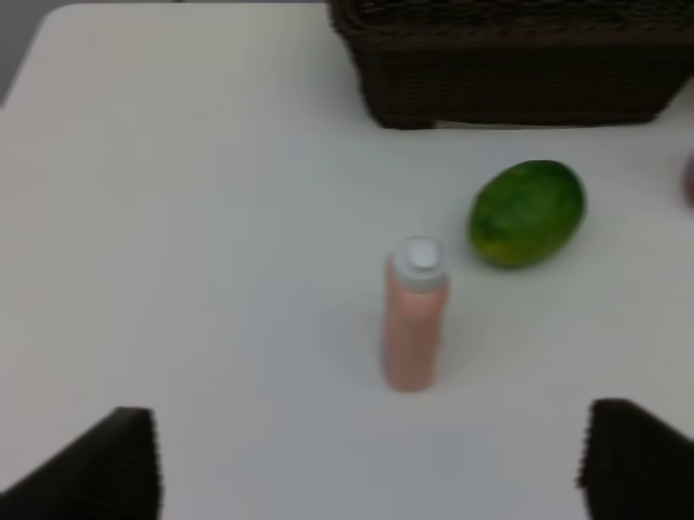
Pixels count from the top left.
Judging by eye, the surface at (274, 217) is 48.6 centimetres from the camera.
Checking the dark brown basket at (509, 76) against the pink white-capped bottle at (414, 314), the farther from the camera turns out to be the dark brown basket.
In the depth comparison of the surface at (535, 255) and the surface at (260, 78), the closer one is the surface at (535, 255).
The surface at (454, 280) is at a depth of 45.1 centimetres.
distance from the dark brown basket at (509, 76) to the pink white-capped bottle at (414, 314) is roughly 24.3 centimetres
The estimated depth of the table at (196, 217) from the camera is 48.5 centimetres.
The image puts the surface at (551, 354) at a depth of 41.5 centimetres.
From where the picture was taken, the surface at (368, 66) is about 48.9 centimetres away.
